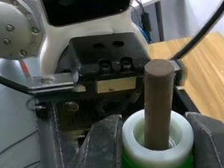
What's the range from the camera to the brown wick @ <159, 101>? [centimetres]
8.0 centimetres

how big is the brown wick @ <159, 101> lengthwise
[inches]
1.0 inches

